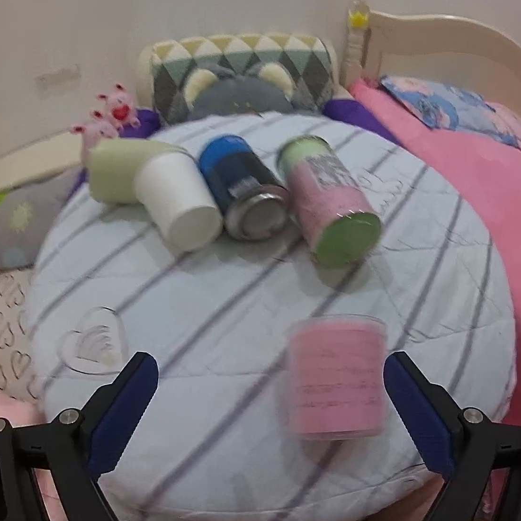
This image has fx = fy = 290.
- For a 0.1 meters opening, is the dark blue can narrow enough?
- Yep.
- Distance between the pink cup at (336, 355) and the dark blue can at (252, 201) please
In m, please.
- 0.144 meters.
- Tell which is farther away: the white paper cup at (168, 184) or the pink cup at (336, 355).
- The white paper cup.
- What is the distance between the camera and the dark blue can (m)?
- 0.237 meters.
